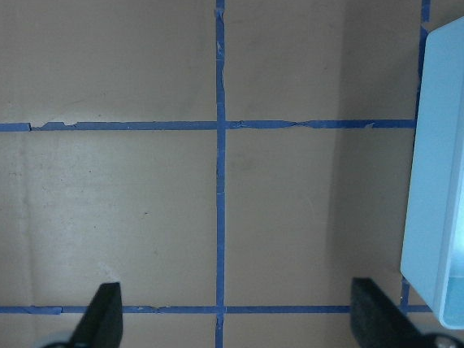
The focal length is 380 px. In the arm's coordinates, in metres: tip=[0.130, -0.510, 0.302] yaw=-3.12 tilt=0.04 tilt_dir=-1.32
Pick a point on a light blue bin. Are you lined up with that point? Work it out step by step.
Light blue bin: pixel (432, 263)
Spot straight below the gripper: (218, 181)
Offset right in the image ≈ 0.222 m
Offset up in the image ≈ -0.081 m
Image right, in the arm's axes = (cos(yaw), sin(yaw)) = (cos(-3.12), sin(-3.12)) = (-1.000, -0.022)
Image up, in the arm's axes = (-sin(yaw), cos(yaw)) = (0.022, -1.000)
Move = offset right · image right + offset up · image up = 0.222 · (-1.000, -0.022) + (-0.081) · (0.022, -1.000) = (-0.224, 0.076) m
New position = tip + move = (0.130, -0.510) + (-0.224, 0.076) = (-0.094, -0.434) m
Length of the move = √((-0.224)² + 0.076²) = 0.237 m
Lined up (within 0.02 m)? 0.237 ≥ 0.02, so no
